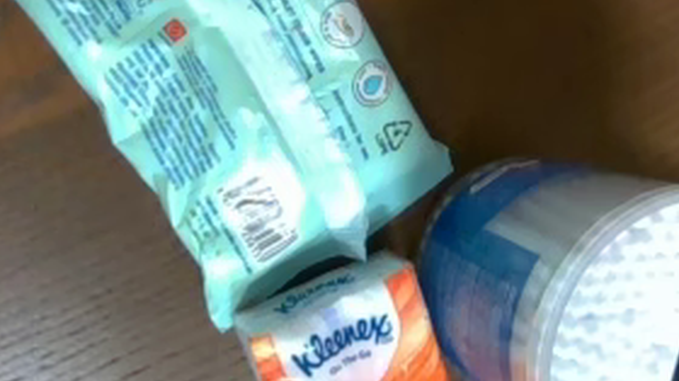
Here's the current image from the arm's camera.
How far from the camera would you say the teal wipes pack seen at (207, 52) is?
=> Depth: 20.3 cm.
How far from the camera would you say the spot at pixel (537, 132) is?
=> Depth: 26.1 cm.
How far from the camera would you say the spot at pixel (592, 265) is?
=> Depth: 18.3 cm.
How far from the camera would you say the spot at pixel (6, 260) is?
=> Depth: 21.8 cm.
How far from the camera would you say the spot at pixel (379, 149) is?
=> Depth: 22.5 cm.
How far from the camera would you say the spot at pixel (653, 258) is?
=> Depth: 18.7 cm.
